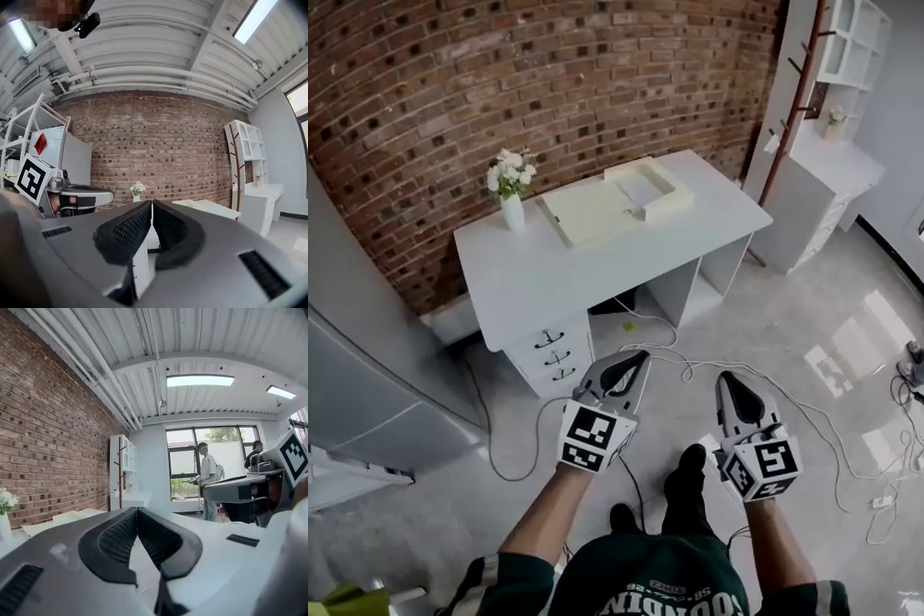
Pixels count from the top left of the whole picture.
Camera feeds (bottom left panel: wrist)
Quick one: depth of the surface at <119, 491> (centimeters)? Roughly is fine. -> Roughly 128 centimeters
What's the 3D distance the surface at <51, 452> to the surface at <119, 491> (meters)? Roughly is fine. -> Roughly 0.94 meters
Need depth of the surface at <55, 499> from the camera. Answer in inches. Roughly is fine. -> Roughly 25 inches
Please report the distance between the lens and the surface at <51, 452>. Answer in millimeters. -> Roughly 633 millimeters
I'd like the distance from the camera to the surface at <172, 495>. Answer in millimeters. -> Roughly 2913 millimeters
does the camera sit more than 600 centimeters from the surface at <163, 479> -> No
